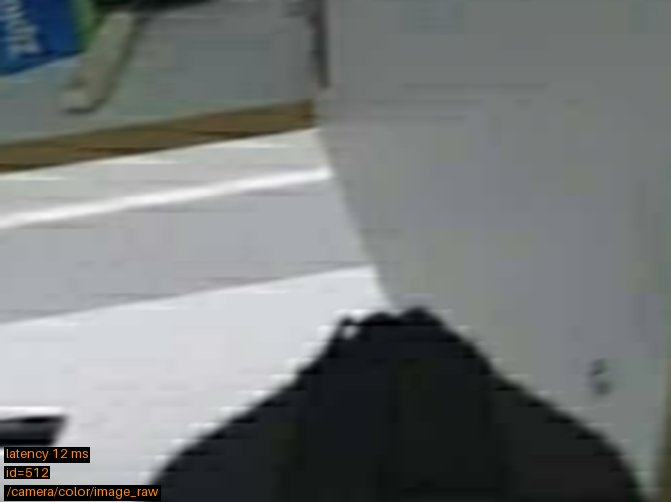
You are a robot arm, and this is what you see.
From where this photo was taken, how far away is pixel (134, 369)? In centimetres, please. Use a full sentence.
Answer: From the viewpoint of this photo, pixel (134, 369) is 100.6 cm away.
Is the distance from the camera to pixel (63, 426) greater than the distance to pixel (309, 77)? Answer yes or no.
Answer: Yes.
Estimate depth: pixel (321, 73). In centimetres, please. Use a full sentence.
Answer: The camera sees pixel (321, 73) at a depth of 61.8 cm.
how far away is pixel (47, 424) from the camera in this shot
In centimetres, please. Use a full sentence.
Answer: Pixel (47, 424) lies at roughly 88.5 cm from the camera.
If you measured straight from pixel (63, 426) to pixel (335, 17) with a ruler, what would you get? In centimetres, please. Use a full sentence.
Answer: A string stretched from pixel (63, 426) to pixel (335, 17) would measure 41.7 cm.
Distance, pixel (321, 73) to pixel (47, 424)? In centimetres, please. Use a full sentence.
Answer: The Euclidean distance from pixel (321, 73) to pixel (47, 424) measures 37.9 cm.
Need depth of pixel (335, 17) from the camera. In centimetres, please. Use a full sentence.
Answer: Looking through the camera, pixel (335, 17) is about 57.4 cm away.
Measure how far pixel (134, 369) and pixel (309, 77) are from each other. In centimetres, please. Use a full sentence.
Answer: A straight line from pixel (134, 369) to pixel (309, 77) would be 41.5 cm long.
